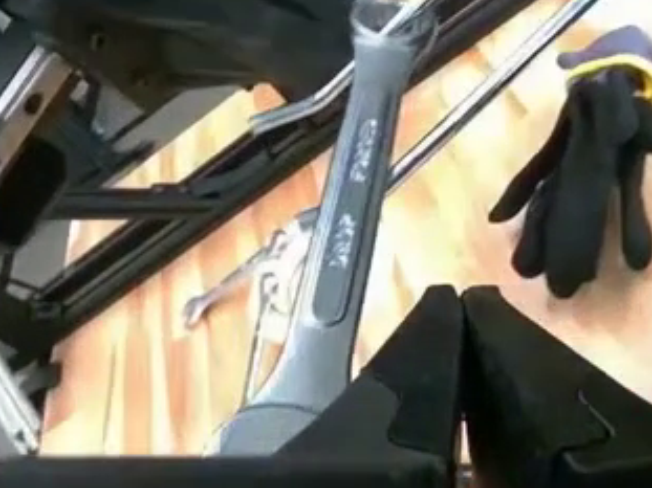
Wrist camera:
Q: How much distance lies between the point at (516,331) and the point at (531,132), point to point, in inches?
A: about 15.9 in
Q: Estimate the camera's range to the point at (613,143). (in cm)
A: about 35.3 cm
